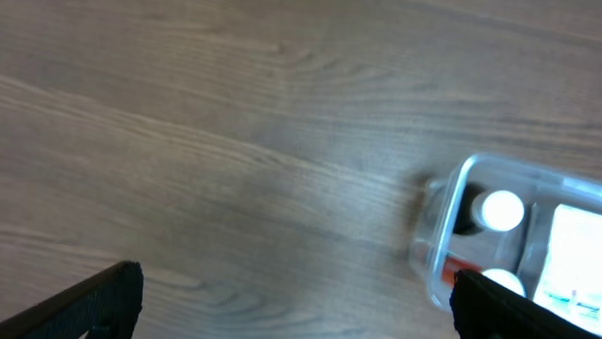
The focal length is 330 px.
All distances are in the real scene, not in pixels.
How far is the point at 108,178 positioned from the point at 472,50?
17.43 inches

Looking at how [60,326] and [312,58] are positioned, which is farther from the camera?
[312,58]

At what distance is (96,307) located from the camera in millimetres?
75

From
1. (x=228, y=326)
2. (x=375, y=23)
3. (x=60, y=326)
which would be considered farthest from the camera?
(x=375, y=23)

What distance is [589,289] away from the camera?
30.9 centimetres

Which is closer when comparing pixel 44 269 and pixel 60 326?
pixel 60 326

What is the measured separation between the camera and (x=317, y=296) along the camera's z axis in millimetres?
355

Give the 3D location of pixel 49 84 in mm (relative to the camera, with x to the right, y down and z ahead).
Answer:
(-301, -102, 381)

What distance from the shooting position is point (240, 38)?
0.380 m

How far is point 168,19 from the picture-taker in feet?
1.261

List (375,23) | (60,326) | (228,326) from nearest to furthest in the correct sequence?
(60,326) → (228,326) → (375,23)

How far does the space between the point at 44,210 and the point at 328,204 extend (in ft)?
1.071

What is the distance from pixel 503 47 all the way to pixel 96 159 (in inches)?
19.16

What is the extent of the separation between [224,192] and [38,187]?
219 mm

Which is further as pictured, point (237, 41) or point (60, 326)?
point (237, 41)

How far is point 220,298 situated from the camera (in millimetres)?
357

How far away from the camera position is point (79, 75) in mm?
381

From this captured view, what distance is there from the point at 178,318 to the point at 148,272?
60mm

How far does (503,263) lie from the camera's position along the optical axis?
35.4cm

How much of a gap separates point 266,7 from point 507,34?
0.923 feet

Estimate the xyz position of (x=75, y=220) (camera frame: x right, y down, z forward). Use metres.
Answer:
(-0.258, 0.058, 0.367)

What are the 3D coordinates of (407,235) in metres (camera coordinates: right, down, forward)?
(0.117, 0.072, 0.358)

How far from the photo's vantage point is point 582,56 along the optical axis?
37.0cm
